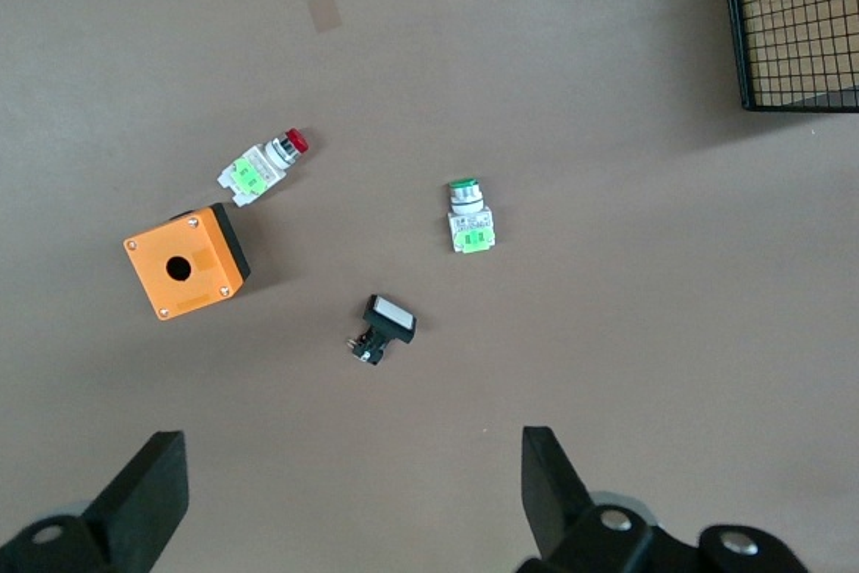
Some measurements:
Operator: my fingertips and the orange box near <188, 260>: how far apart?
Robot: 35.1cm
